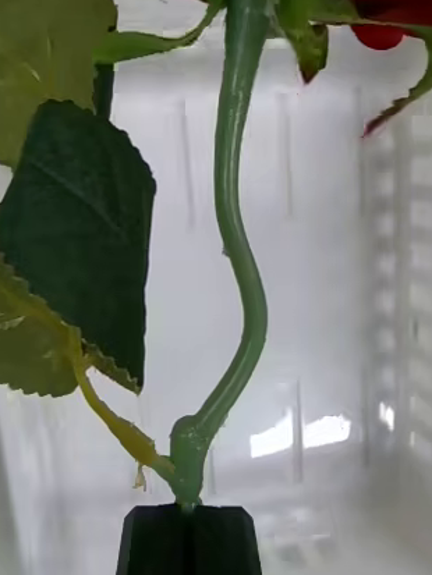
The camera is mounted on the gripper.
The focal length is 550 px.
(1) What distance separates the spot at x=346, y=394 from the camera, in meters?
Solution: 0.368 meters
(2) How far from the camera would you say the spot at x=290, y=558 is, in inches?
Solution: 14.4 inches
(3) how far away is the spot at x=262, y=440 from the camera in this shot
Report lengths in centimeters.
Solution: 36.2 centimeters
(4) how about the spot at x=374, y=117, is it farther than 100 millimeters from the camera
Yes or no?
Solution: Yes
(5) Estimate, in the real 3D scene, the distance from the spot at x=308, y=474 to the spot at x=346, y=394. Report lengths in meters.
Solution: 0.059 meters
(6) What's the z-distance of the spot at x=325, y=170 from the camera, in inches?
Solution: 12.9 inches
